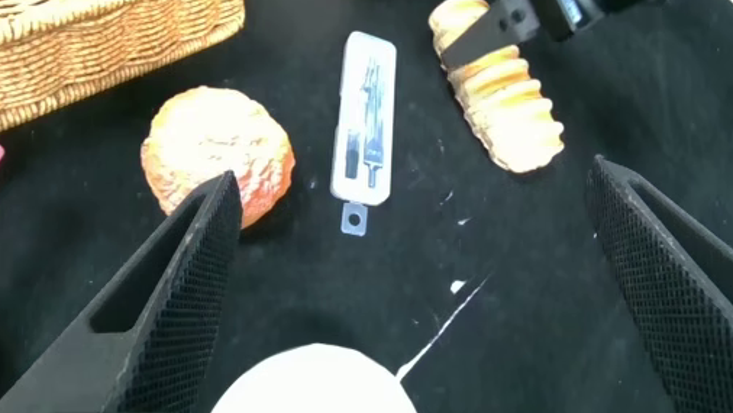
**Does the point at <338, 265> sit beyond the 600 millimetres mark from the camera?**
No

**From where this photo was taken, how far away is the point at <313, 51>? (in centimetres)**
32.2

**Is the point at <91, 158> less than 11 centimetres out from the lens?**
No

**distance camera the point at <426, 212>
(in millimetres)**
306

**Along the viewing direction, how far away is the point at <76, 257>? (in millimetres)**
224

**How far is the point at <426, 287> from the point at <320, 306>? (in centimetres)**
6.8

